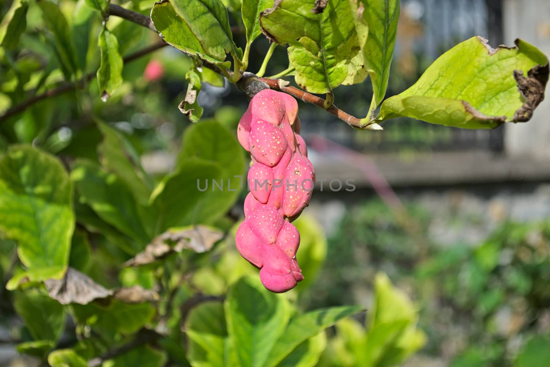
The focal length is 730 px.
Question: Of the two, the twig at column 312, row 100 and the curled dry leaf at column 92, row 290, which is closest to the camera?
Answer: twig

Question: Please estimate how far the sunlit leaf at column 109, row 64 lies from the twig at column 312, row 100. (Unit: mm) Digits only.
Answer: 113

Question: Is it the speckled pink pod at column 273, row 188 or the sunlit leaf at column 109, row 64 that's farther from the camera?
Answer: sunlit leaf

